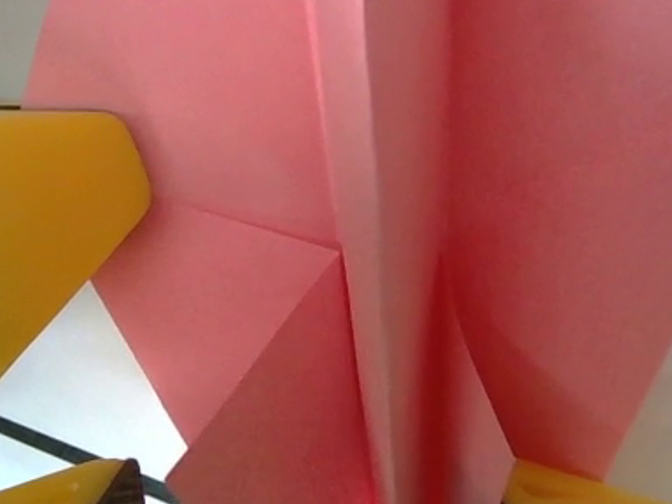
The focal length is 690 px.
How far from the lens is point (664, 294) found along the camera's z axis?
9.6cm

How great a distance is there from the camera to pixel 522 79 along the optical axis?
0.310 feet

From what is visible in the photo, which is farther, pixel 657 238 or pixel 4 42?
pixel 4 42

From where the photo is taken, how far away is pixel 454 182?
0.10 m

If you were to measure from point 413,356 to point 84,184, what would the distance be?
0.163 ft

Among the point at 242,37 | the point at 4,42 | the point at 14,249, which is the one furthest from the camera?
the point at 4,42

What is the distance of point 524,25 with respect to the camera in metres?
0.09

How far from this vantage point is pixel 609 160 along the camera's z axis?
0.09 metres

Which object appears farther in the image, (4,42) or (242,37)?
(4,42)

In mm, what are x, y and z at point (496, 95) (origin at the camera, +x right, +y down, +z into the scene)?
(22, -21, 95)

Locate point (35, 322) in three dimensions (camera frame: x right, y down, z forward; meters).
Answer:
(-0.038, 0.009, 0.084)

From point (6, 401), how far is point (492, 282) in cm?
10.9

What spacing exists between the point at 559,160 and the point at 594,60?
1.4 centimetres

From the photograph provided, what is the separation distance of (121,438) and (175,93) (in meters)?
0.07

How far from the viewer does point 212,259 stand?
0.11 metres

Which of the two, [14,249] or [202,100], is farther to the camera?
[202,100]

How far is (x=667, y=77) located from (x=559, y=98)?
0.01m

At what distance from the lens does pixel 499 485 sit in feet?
0.26

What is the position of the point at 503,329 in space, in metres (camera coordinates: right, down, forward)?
(0.023, 0.011, 0.100)

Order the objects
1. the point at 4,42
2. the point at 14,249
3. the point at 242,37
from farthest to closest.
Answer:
the point at 4,42, the point at 242,37, the point at 14,249

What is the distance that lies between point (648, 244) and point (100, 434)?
106 millimetres

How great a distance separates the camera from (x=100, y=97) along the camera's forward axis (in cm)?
11.0

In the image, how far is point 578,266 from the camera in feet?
0.32
